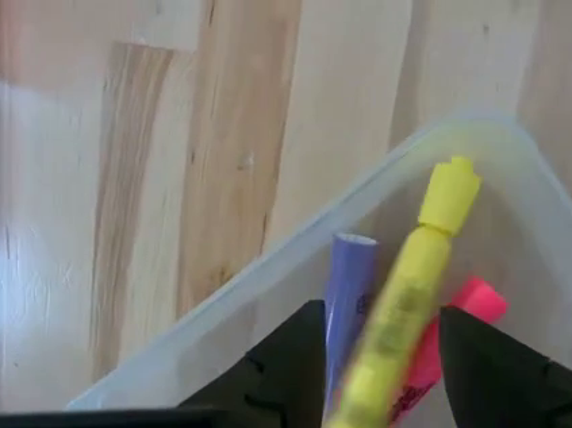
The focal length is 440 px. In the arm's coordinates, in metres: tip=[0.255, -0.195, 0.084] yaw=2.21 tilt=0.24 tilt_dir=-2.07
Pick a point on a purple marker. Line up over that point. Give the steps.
Purple marker: pixel (353, 249)
Where the gripper would land: (390, 279)
Gap right in the picture ≈ -0.014 m
Gap up in the picture ≈ 0.011 m
Picture right, in the arm's axes = (cos(yaw), sin(yaw)) = (cos(2.21), sin(2.21)) = (-0.597, 0.803)
Picture up, in the arm's axes = (-sin(yaw), cos(yaw)) = (-0.803, -0.597)
Move = gap right × picture right + gap up × picture up = -0.014 × (-0.597, 0.803) + 0.011 × (-0.803, -0.597) = (0.000, -0.018) m
Target = tip + move = (0.255, -0.195) + (0.000, -0.018) = (0.255, -0.213) m
Distance to move = √(0.000² + (-0.018)²) = 0.018 m
Lined up already (within 0.02 m)? 0.018 < 0.02, so yes
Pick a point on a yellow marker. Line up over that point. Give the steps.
Yellow marker: pixel (402, 311)
Where the gripper would land: (390, 279)
Gap right in the picture ≈ 0.004 m
Gap up in the picture ≈ -0.011 m
Picture right, in the arm's axes = (cos(yaw), sin(yaw)) = (cos(2.21), sin(2.21)) = (-0.597, 0.803)
Picture up, in the arm's axes = (-sin(yaw), cos(yaw)) = (-0.803, -0.597)
Move = gap right × picture right + gap up × picture up = 0.004 × (-0.597, 0.803) + (-0.011) × (-0.803, -0.597) = (0.006, 0.010) m
Target = tip + move = (0.255, -0.195) + (0.006, 0.010) = (0.261, -0.185) m
Distance to move = √(0.006² + 0.010²) = 0.012 m
Lined up already (within 0.02 m)? 0.012 < 0.02, so yes
